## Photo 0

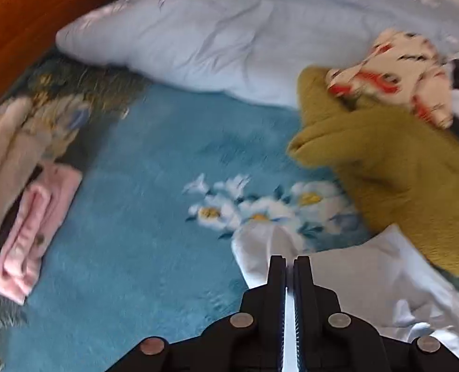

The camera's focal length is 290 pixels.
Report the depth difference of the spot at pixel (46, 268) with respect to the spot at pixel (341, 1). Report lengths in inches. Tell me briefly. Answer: -8 inches, approximately.
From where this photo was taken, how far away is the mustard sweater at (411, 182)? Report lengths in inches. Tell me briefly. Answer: It's roughly 11 inches from the lens.
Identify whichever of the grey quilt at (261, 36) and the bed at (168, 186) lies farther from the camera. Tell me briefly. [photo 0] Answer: I think the grey quilt.
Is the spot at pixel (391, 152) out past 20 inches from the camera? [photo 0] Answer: No.
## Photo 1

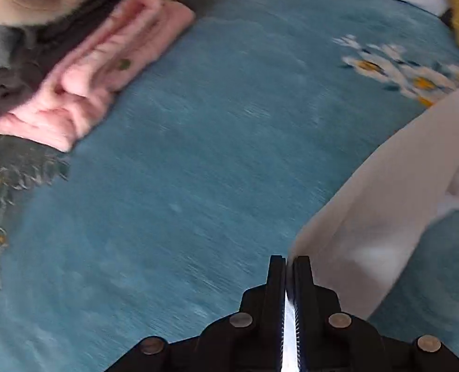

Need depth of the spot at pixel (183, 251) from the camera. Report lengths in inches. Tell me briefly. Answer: The depth is 8 inches.
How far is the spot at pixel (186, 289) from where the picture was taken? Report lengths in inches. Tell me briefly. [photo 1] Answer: 7 inches or so.
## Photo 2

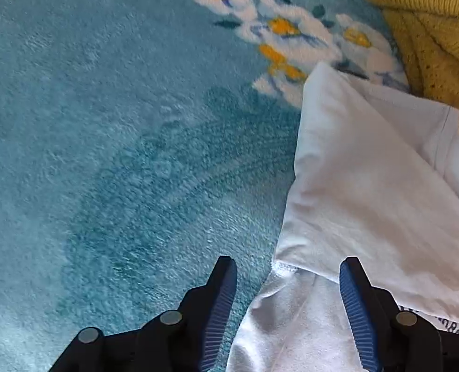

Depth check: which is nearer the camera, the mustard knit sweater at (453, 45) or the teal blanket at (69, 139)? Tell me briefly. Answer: It's the teal blanket.
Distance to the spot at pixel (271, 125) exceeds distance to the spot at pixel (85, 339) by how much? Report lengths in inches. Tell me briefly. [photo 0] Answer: Depth difference is 6 inches.
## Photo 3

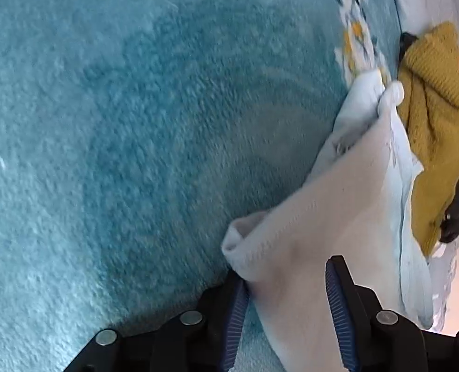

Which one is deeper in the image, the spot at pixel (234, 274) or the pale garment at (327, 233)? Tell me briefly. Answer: That would be the pale garment at (327, 233).
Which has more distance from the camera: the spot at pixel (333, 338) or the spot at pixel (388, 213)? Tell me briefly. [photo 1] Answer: Looks like the spot at pixel (388, 213).
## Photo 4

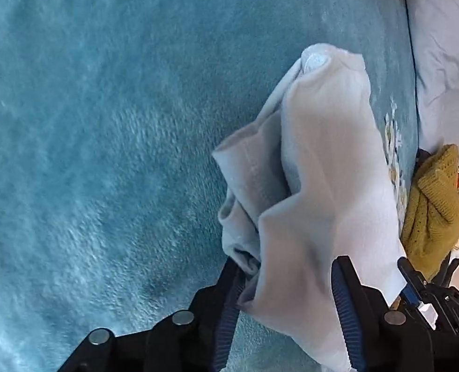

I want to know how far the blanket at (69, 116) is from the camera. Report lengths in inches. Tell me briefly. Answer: It's roughly 3 inches from the lens.
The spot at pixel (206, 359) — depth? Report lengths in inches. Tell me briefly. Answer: Estimated at 3 inches.
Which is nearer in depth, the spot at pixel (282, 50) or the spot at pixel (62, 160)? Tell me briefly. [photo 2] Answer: The spot at pixel (62, 160).
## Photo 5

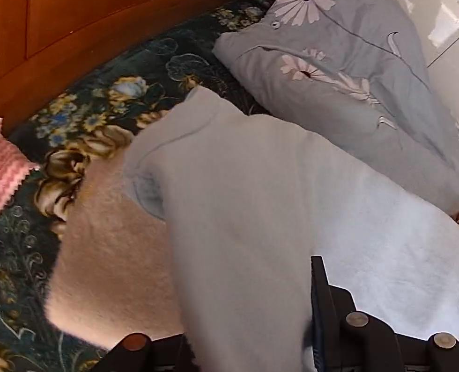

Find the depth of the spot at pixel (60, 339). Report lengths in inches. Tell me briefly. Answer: The camera is 11 inches from the spot at pixel (60, 339).
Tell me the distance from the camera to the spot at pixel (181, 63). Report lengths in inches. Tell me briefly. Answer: 24 inches or so.
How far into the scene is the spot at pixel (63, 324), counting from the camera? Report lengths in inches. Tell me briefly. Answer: 7 inches.
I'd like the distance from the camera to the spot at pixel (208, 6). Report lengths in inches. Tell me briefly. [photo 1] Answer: Somewhere near 14 inches.
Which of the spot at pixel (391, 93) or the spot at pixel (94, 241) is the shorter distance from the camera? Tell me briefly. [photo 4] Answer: The spot at pixel (94, 241) is closer to the camera.
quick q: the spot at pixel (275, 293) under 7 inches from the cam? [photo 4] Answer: Yes.
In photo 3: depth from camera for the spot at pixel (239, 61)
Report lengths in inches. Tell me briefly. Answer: The spot at pixel (239, 61) sits about 5 inches away.
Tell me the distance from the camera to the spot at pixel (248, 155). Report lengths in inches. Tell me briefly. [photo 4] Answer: The spot at pixel (248, 155) sits about 5 inches away.
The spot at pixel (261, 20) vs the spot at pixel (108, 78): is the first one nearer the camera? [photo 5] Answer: No.
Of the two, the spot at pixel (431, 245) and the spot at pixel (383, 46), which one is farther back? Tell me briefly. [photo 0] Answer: The spot at pixel (383, 46) sits farther back.
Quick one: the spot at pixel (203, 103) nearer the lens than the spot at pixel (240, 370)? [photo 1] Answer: No.
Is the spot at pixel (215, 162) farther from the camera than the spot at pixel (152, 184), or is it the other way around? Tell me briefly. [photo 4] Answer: I think the spot at pixel (215, 162).
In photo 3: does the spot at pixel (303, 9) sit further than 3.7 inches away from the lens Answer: Yes.
